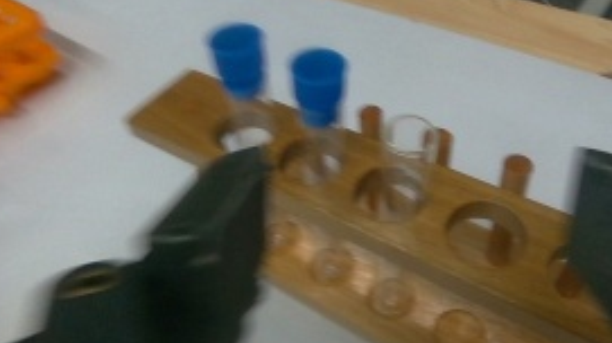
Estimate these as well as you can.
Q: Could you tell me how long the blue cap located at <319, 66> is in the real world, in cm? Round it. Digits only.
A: 2
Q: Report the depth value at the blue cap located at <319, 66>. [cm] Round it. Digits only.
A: 14
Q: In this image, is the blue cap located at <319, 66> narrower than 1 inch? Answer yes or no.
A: yes
